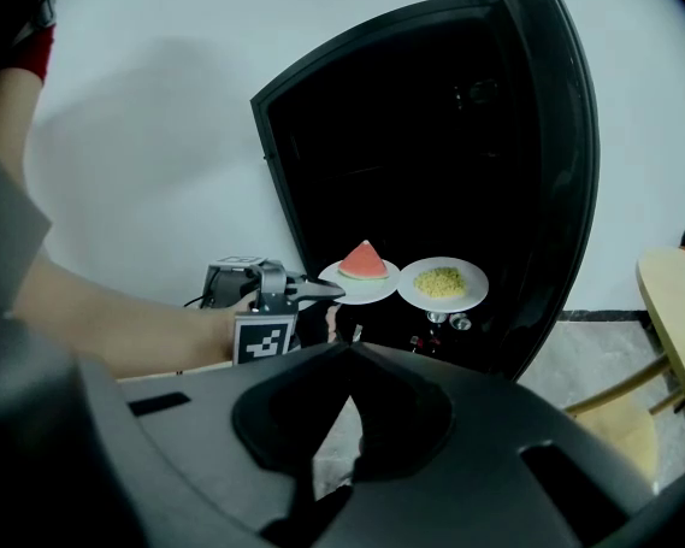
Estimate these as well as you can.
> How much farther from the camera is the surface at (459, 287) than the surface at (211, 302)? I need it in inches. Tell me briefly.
Close to 1.6 inches.
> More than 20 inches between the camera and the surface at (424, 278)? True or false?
False.
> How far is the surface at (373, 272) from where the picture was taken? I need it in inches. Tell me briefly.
Close to 12.4 inches.
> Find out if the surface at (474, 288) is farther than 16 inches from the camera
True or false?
False.
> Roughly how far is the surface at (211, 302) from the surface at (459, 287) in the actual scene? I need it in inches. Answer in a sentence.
My estimate is 14.4 inches.
